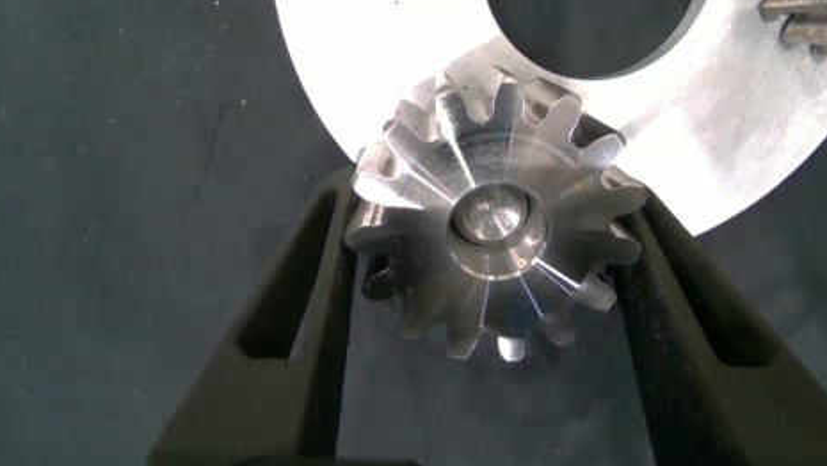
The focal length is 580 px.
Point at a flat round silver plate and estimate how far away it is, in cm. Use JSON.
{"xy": [379, 18], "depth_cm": 12.4}
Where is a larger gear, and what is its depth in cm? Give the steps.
Position in the image: (489, 235)
Edge pixels: (363, 204), (625, 231)
Span in the image = √((625 - 363)² + (231 - 204)²) = 263 px
Actual span ≈ 4.5 cm
Depth = focal length · actual span / span in the image = 580 · 4.5 / 263 = 9.9 cm
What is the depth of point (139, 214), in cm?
13.9
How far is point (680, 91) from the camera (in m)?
0.132
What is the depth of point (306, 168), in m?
0.139
